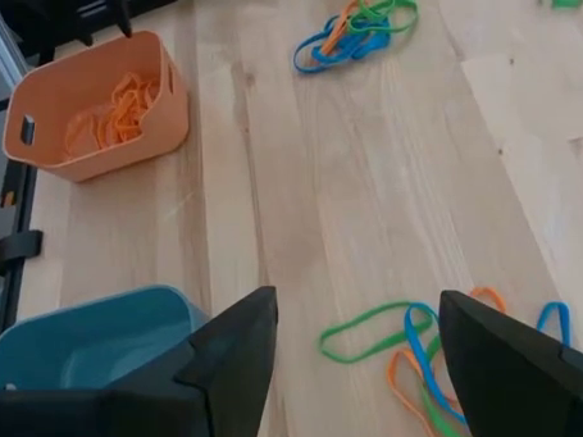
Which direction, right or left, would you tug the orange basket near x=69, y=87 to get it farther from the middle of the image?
left
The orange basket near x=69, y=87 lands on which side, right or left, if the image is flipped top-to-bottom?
left
